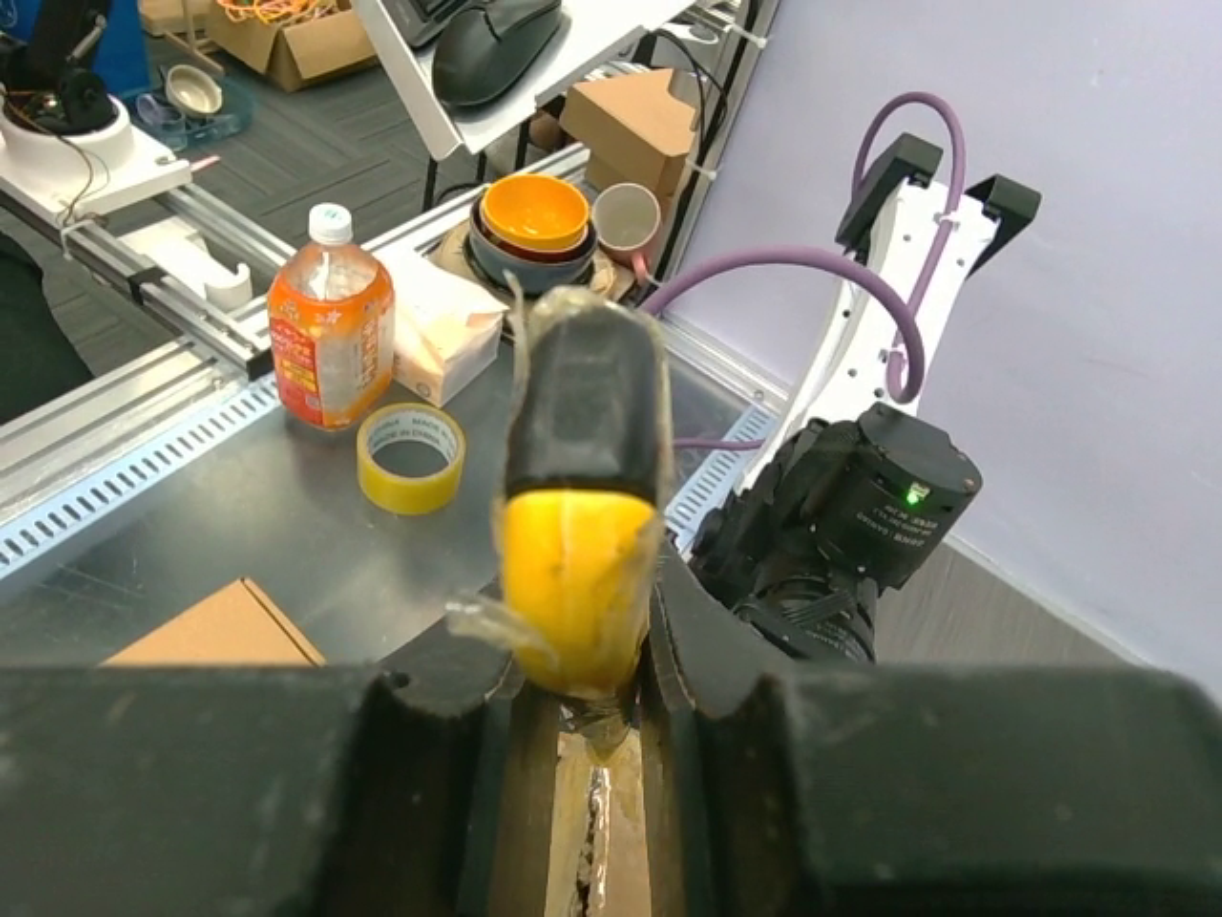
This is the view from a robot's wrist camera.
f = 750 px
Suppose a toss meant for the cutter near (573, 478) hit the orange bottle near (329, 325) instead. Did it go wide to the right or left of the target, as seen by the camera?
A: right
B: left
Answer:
B
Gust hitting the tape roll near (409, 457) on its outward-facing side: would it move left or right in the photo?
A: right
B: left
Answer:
A
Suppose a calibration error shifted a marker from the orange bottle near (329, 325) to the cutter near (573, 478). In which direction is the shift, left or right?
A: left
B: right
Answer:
B
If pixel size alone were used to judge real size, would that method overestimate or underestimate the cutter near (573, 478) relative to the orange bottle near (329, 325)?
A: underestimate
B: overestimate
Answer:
B
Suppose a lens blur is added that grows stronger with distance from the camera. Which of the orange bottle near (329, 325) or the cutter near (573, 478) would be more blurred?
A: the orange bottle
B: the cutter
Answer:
A
